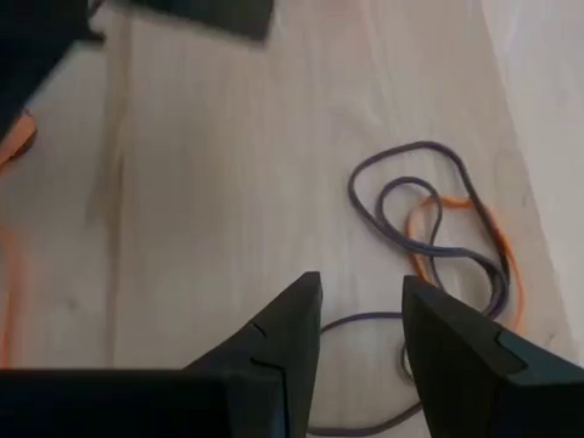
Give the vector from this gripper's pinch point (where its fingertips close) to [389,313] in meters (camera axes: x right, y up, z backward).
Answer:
(0.019, -0.020, -0.051)

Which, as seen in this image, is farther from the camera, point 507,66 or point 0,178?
point 507,66

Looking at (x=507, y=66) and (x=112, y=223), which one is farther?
(x=507, y=66)

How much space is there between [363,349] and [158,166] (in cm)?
11.4

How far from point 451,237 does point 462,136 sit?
0.05 metres

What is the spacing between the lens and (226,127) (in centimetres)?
18.1

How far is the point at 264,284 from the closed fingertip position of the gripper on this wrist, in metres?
0.06

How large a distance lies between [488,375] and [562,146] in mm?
183

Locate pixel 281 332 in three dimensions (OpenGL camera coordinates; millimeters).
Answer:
(-2, -20, -70)

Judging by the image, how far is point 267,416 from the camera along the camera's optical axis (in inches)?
1.81

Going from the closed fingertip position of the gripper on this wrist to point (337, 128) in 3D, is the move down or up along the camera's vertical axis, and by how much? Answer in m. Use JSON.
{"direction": "up", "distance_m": 0.062}

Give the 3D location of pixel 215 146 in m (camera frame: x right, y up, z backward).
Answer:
(-0.033, 0.032, -0.178)

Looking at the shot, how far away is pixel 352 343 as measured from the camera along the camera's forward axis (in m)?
0.15

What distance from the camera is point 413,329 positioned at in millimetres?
93

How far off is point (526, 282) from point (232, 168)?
14.0 cm

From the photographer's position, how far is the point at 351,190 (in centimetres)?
17.4

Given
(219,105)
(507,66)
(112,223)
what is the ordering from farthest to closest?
(507,66) > (219,105) > (112,223)

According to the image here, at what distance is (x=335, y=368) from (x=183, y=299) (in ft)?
0.21

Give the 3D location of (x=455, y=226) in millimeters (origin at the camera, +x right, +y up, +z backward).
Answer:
(74, -4, -173)

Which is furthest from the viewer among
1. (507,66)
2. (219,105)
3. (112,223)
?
(507,66)

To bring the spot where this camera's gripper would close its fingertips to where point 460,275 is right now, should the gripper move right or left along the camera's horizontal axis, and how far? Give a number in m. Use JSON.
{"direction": "right", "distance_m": 0.052}

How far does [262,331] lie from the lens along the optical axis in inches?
2.79

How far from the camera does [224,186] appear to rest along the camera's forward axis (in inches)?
6.79

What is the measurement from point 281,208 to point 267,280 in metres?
0.03

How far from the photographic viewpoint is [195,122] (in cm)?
18.1

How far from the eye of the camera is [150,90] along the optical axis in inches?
7.27

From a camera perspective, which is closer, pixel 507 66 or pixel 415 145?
pixel 415 145
